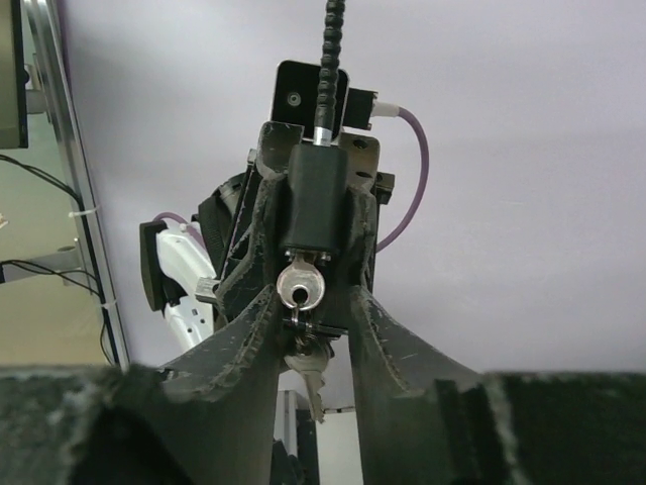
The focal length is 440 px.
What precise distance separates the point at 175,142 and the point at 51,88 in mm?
184

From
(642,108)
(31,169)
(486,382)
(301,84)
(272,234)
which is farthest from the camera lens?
(642,108)

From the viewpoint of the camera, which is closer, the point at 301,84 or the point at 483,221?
the point at 301,84

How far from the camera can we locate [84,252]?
26.96 inches

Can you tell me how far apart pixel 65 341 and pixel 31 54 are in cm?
57.3

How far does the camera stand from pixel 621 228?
768mm

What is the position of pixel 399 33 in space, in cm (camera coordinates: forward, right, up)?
(65.1, 11.4, 31.3)

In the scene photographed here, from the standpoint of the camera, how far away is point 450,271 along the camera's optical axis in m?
0.772

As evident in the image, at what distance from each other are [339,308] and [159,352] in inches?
28.20

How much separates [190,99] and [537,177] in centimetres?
57.7

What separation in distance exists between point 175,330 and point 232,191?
28.3cm

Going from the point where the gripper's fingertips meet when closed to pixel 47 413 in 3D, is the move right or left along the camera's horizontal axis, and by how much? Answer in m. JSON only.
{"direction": "left", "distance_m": 0.018}

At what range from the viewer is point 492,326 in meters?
0.810

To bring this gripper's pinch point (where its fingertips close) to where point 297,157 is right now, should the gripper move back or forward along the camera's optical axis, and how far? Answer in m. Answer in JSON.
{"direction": "back", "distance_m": 0.025}

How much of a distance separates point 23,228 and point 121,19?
36.1 centimetres

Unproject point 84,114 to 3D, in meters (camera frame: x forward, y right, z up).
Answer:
(0.652, -0.364, 0.195)

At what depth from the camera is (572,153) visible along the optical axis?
72.1 cm

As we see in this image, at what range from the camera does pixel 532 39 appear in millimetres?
664

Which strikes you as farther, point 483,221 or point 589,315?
point 589,315

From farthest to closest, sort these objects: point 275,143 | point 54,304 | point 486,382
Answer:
1. point 54,304
2. point 275,143
3. point 486,382

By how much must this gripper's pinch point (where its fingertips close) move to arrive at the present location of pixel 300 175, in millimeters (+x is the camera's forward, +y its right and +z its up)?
(-27, -3, 37)

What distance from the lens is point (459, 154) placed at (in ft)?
2.331

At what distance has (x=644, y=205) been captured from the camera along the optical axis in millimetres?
758

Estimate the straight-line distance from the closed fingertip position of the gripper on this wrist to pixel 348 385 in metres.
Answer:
0.712

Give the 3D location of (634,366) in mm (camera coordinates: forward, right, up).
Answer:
(858, 615, -244)

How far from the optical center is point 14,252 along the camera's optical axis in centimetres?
67.2
